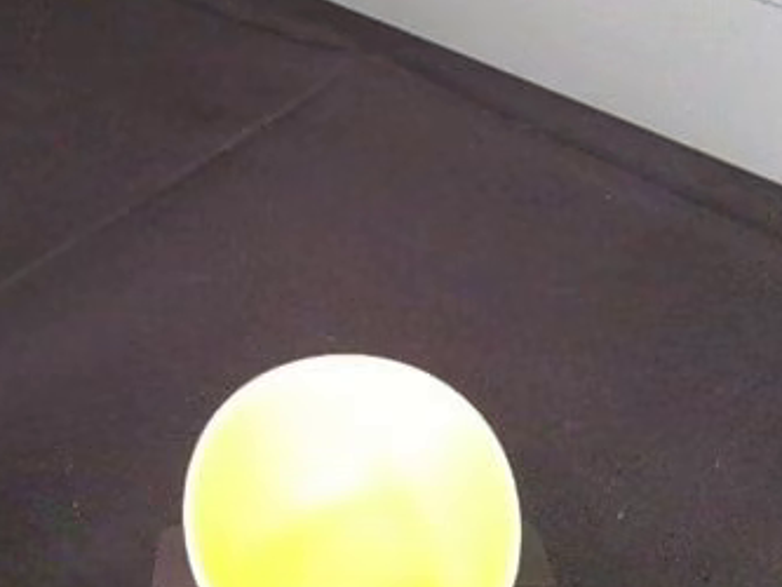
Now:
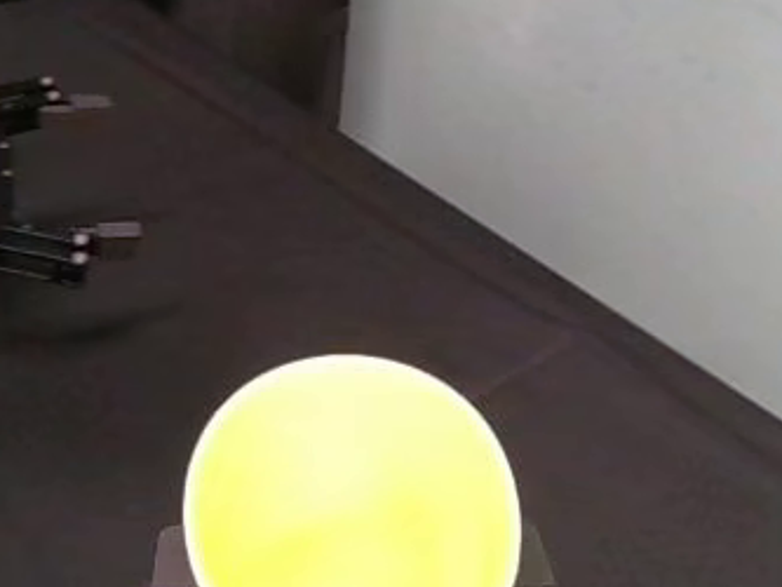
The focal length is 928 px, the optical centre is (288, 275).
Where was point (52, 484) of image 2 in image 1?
out of view
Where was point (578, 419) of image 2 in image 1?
[358, 145]
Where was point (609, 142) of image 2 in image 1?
out of view
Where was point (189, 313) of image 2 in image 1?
out of view
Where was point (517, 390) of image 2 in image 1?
[285, 127]
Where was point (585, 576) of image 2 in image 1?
[358, 308]
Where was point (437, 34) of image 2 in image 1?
out of view
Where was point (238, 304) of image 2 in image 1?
out of view
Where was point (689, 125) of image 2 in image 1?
out of view
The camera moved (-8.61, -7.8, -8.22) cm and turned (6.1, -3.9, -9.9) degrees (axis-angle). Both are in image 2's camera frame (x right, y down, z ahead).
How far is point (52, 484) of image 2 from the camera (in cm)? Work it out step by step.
Same point in image 1: out of view, so can't triangulate
Depth ≈ 40.5 cm
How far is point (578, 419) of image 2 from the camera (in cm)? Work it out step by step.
Same point in image 1: (358, 145)
Lens distortion: small
With the camera's turn undone = (358, 145) rotated by (-6.1, 3.9, 9.9) degrees = (434, 263)
Parallax in y = 263 − 419 = -156 px
Pixels from centre = 263 − 275 = -12 px
Depth = (focal length × move down − pixels from centre × move ahead) / parallax = (928 × (-7.8) − (-12) × (-8.22)) / (-156) = (-7238.4 − 98.64) / (-156) = -7337.04 / (-156) = 47.0 cm
